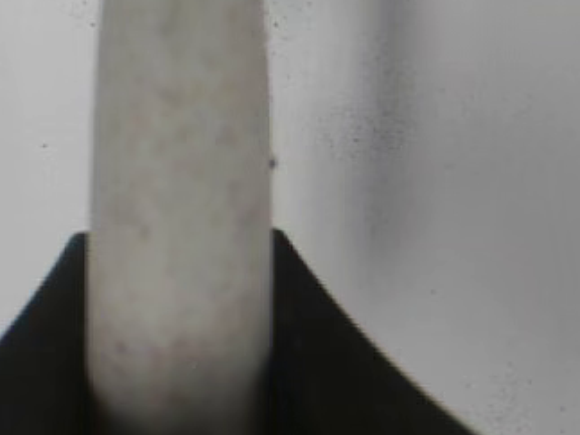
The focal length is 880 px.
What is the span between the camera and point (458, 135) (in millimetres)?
276

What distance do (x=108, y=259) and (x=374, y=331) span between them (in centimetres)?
21.6

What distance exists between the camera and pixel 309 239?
0.29 meters

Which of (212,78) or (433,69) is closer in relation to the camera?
(212,78)

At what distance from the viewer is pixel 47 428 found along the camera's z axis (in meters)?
0.07

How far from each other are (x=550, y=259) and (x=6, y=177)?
17.3 centimetres

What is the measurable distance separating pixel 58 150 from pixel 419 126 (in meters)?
0.11

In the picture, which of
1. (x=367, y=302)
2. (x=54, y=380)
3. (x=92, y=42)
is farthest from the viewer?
(x=367, y=302)

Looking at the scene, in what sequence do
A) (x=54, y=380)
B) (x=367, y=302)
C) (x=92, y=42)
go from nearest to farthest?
(x=54, y=380) < (x=92, y=42) < (x=367, y=302)

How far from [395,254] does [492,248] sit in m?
0.03

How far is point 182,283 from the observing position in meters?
0.09

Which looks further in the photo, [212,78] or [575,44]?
[575,44]

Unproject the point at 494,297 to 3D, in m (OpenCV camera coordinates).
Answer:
(0.064, 0.024, 0.295)

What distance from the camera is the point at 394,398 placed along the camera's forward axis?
0.08 metres

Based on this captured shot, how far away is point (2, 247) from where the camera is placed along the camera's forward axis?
28.3 cm

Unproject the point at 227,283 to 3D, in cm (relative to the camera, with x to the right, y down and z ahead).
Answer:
(-0.6, 0.6, 8.8)

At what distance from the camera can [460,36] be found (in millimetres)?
266

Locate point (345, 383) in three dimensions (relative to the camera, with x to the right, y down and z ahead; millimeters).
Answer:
(5, 15, 83)

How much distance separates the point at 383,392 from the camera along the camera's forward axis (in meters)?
0.08

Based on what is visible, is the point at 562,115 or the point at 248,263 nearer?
the point at 248,263

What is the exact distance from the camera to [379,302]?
0.29 meters

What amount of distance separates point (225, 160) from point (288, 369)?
21 mm

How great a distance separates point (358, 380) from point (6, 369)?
0.108ft
